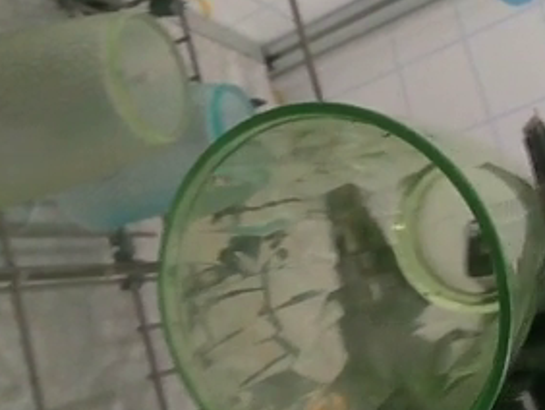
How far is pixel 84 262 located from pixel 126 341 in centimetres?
5.9

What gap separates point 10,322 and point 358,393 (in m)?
0.285

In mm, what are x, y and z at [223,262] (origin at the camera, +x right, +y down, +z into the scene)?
(-12, 14, 187)

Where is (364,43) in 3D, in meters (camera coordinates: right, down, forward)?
(0.104, -0.180, 0.845)

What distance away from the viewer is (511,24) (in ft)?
2.508

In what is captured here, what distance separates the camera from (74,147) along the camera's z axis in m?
0.322

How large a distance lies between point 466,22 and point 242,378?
0.680m

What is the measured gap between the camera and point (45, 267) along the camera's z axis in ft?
1.464

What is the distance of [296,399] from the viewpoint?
0.608 feet

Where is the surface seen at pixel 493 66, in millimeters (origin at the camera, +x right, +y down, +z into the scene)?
(229, -143, 771)

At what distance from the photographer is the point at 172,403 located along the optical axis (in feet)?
1.647

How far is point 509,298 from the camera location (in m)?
0.149

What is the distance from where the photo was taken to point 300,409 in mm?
184

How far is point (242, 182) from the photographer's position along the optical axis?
179mm

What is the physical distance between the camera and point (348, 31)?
2.718 ft

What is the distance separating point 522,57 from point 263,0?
0.269 meters
